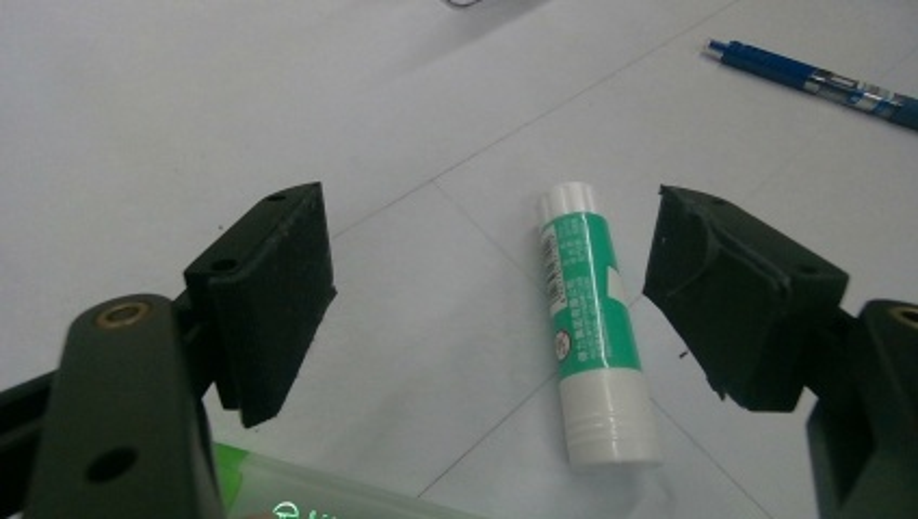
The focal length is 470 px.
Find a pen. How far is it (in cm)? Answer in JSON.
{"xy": [856, 94], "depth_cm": 23.8}
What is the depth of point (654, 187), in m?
0.207
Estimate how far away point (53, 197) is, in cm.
18.4
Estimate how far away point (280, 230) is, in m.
0.085
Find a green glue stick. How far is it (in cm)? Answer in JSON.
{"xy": [607, 407], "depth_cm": 13.1}
